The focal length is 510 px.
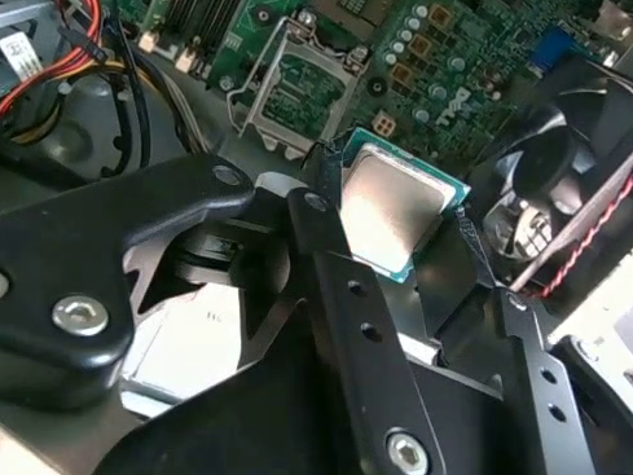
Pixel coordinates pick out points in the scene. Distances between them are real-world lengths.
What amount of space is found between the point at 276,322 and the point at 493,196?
7.42 inches

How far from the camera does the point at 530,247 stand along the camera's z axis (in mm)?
215

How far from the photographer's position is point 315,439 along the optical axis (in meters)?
0.067

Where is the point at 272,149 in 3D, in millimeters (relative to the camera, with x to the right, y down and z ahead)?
(-24, -49, 286)

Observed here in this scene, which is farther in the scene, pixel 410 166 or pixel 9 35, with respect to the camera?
pixel 9 35

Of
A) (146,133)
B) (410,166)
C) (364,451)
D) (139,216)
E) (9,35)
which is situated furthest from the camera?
(146,133)

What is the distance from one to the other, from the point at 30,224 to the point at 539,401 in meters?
0.084

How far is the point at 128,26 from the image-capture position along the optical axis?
0.279 metres

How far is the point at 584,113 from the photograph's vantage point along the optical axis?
0.719 feet

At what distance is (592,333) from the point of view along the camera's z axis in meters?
0.192

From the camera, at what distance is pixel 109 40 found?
282mm

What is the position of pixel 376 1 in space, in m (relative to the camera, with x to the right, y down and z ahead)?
(0.032, -0.128, 0.276)

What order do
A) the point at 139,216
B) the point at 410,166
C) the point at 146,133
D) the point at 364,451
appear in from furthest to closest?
the point at 146,133
the point at 410,166
the point at 139,216
the point at 364,451

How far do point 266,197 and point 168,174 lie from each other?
24 mm

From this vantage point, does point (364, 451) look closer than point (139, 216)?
Yes

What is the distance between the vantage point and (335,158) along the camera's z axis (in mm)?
138

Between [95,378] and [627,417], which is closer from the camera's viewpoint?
[95,378]

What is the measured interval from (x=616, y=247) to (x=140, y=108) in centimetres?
24.9

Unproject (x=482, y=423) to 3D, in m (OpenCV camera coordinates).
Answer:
(0.027, 0.031, 0.082)

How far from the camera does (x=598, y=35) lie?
273mm

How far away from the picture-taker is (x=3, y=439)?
0.061 metres

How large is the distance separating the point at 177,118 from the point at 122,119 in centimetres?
4.7

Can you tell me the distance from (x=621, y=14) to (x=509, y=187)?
0.113 metres
